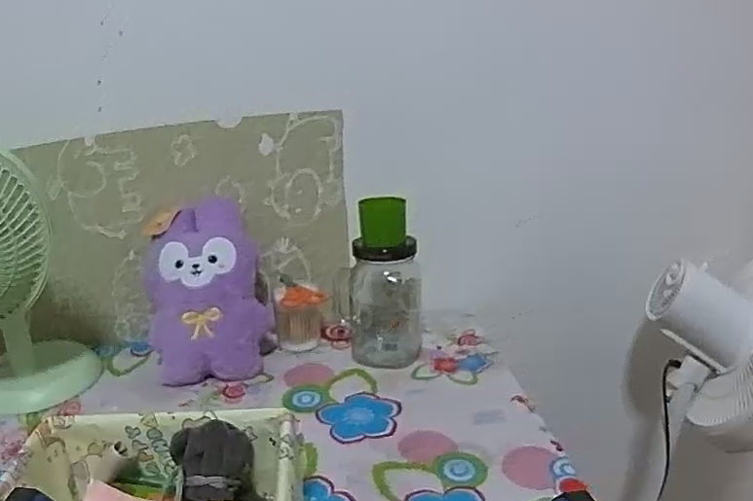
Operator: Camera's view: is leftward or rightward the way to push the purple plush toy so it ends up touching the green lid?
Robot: rightward
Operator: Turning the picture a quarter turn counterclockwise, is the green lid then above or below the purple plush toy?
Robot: above
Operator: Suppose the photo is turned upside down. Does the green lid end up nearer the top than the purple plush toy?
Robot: no
